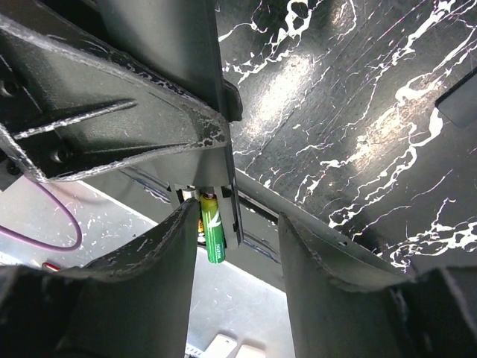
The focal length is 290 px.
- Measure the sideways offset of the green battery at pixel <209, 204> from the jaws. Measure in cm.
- Best guess: 1.4 centimeters left.
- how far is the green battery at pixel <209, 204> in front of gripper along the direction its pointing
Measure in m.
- About 0.006 meters along the axis.
